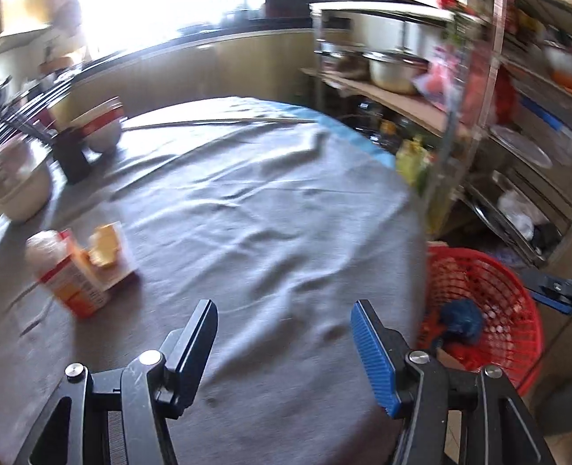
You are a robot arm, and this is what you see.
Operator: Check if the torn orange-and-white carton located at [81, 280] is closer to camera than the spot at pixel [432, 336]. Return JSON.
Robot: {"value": true}
